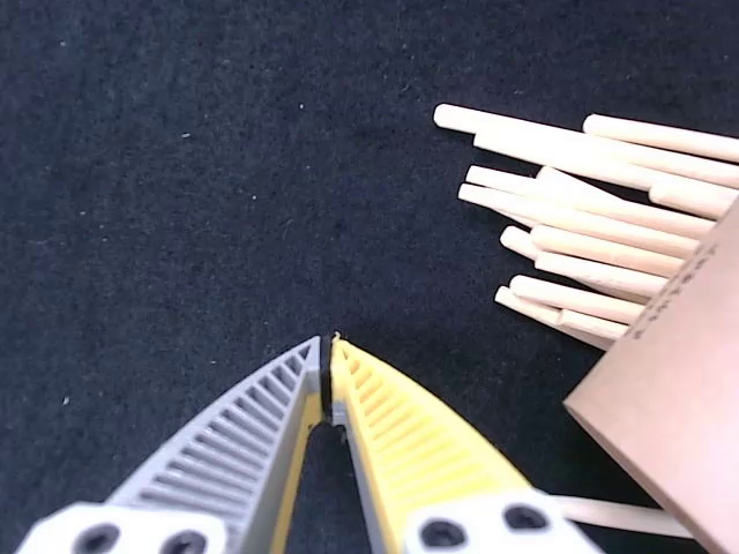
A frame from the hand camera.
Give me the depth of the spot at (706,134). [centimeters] Roughly 13.5cm.
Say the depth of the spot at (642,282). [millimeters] Close to 127mm.
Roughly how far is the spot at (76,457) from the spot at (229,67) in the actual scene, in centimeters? Looks like 10.5cm.
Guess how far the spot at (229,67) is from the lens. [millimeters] Maybe 139mm.
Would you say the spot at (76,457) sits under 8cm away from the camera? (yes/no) No
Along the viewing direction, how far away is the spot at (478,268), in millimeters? Somewhere near 135mm.
